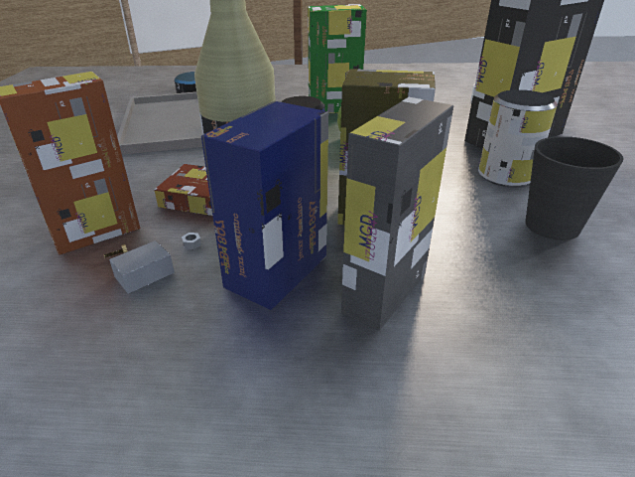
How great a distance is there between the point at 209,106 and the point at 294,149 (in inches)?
4.08

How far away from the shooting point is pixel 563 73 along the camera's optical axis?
712mm

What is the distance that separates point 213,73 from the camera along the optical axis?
0.413m

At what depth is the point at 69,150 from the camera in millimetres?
466

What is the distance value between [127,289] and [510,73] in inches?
22.57

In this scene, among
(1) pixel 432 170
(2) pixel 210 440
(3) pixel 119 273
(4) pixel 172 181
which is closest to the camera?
(2) pixel 210 440

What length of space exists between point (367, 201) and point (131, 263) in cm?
25.2

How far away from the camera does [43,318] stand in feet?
1.404

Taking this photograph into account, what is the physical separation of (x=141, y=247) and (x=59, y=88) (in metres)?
0.172

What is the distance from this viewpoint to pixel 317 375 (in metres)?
0.378

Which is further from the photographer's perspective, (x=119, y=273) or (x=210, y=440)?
(x=119, y=273)

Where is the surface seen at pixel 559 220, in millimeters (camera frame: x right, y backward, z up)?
(261, -522, 20)

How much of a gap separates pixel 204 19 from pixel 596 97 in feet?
5.411

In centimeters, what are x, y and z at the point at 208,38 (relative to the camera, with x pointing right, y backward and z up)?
(-9.7, -41.1, 17.8)

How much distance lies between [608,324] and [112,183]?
0.512m

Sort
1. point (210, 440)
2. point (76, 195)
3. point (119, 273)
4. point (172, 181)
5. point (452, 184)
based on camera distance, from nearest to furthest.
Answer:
1. point (210, 440)
2. point (119, 273)
3. point (76, 195)
4. point (172, 181)
5. point (452, 184)

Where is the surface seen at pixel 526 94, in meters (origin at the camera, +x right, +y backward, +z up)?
(0.267, -0.615, 0.184)

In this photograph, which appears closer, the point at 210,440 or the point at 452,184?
the point at 210,440

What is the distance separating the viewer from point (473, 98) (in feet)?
2.392

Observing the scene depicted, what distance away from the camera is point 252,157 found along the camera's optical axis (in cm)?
35.5

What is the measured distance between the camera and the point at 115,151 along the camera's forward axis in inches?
19.46

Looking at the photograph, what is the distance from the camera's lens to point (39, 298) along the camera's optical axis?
0.451 metres

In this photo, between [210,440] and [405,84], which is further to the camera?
[405,84]
